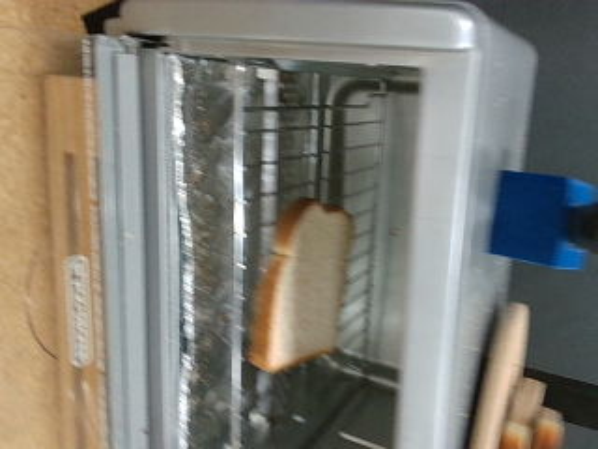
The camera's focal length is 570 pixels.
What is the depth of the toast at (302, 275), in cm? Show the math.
Actual span ≈ 10.5 cm
Edge pixels: (290, 368), (313, 199)
Apparent span = √((313 - 290)² + (368 - 199)²) = 171 px
Distance = focal length × actual span / apparent span = 570 × 10.5 / 171 = 35.0 cm
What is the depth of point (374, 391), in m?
0.51
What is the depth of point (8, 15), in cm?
31.3
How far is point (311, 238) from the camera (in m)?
0.35
